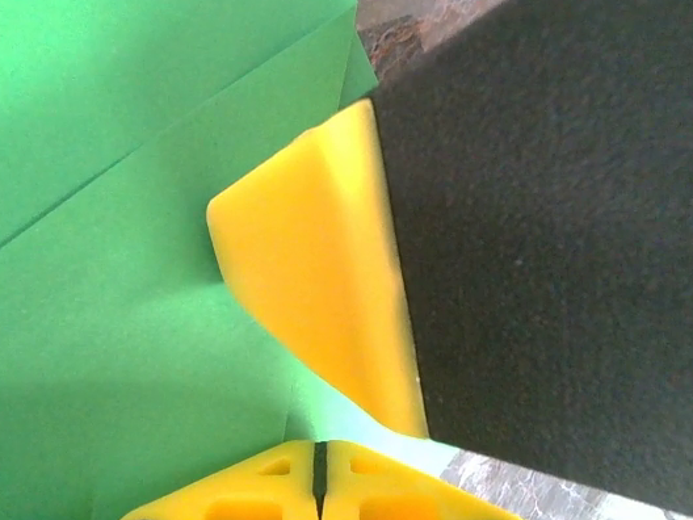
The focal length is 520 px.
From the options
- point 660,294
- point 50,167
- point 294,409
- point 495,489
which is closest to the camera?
point 660,294

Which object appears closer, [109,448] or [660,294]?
[660,294]

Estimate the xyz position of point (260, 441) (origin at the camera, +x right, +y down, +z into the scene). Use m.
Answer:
(-0.015, 0.031, 0.087)

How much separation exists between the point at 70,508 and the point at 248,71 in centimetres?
6.8

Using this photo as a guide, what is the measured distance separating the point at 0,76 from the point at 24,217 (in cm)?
1.7

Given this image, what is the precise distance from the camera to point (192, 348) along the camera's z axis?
77 mm

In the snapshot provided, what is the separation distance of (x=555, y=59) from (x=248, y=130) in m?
0.05

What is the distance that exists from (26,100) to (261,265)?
35 millimetres

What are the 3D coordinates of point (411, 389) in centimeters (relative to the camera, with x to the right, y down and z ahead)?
(0.7, 1.3, 5.3)

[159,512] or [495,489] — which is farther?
[495,489]

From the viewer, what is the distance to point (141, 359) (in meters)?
0.07

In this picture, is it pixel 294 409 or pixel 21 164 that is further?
pixel 294 409

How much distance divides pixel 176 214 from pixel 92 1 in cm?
2.9

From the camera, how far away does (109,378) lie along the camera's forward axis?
0.07m

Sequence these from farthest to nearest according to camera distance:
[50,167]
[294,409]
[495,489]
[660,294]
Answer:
[495,489]
[294,409]
[50,167]
[660,294]

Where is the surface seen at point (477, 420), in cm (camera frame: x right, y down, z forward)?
(1.3, 1.6, 5.2)

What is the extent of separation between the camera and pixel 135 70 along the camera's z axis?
6.9 cm

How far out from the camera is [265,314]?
0.07m

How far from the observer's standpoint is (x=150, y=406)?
7.3cm

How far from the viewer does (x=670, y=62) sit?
1.44 inches

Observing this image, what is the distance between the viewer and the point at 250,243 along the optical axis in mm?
65

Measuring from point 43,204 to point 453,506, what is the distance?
65mm

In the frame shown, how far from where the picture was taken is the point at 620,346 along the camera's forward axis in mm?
45
